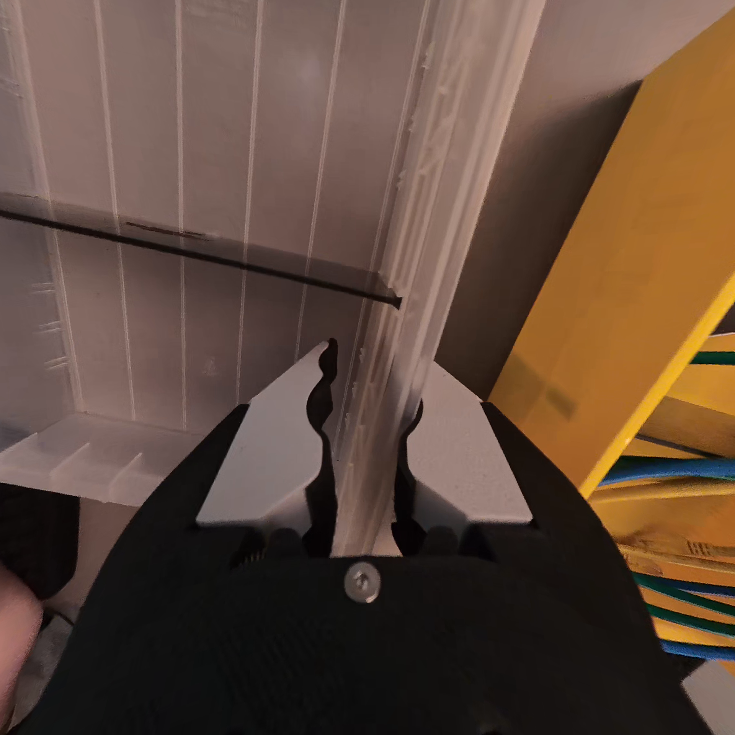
> From where the camera is, is the point at (48,436) the more distant one compared to the point at (363,77)? Return a boolean.
True
> Depth check: which is nearer the camera, the point at (707,684) or the point at (643,541)?
I'd say the point at (643,541).
> Report the depth value at the point at (726,719).
Depth: 32.9 cm.
